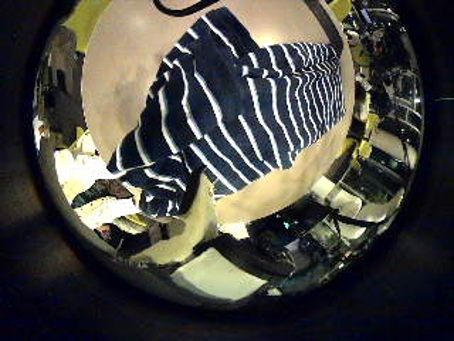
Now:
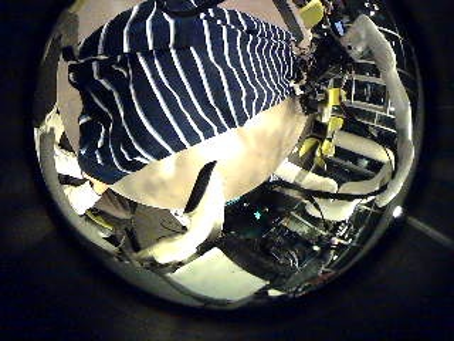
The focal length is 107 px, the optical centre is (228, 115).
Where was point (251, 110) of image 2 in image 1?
[296, 157]
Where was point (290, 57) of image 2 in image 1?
[334, 79]
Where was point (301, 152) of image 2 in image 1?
[338, 154]
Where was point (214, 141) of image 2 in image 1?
[259, 180]
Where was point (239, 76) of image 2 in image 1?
[287, 130]
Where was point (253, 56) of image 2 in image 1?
[301, 99]
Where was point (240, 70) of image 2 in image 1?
[288, 122]
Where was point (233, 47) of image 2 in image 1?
[282, 98]
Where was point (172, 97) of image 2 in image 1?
[226, 166]
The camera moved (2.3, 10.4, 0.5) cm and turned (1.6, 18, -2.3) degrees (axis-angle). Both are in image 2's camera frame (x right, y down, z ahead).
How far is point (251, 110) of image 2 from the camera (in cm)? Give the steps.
In image 1: (296, 157)
Lens distortion: too large to triangulate
Depth by eye ≈ 20.9 cm
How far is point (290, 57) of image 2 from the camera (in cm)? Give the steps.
In image 1: (334, 79)
Lens distortion: too large to triangulate
Depth by eye ≈ 29.6 cm
